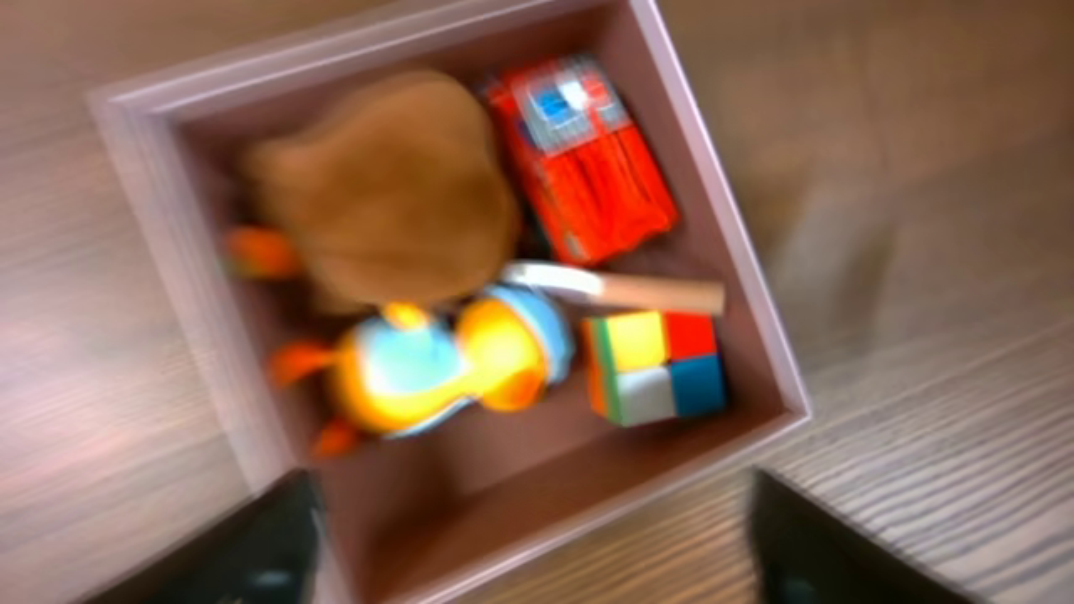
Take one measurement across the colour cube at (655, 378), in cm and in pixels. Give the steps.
Real size ≈ 4.8 cm
Endpoints: (646, 312), (661, 418)
Size in the image = sqrt((661 - 646)^2 + (418 - 312)^2) = 107 px
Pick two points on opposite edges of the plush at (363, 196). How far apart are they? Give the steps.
Real size ≈ 7.7 cm
Endpoints: (334, 107), (399, 301)
Size in the image = sqrt((399 - 334)^2 + (301 - 107)^2) = 205 px
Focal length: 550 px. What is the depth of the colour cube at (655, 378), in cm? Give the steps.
Distance from the camera = focal length * real size / size in the image = 550 * 4.8 / 107 = 24.7 cm
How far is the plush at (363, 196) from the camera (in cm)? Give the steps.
Distance from the camera = focal length * real size / size in the image = 550 * 7.7 / 205 = 20.7 cm
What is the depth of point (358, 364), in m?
0.225
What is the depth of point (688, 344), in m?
0.241
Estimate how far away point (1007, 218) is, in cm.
34.2
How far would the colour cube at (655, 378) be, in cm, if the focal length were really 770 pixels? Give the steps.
Distance from the camera = focal length * real size / size in the image = 770 * 4.8 / 107 = 34.5 cm
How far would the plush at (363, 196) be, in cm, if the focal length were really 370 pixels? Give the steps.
Distance from the camera = focal length * real size / size in the image = 370 * 7.7 / 205 = 13.9 cm
